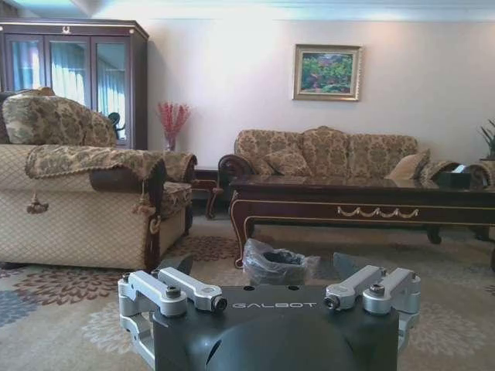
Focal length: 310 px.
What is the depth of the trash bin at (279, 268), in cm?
113.0
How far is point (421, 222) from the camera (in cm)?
172.5
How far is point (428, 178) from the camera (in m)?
2.830
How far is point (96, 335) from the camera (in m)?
1.084
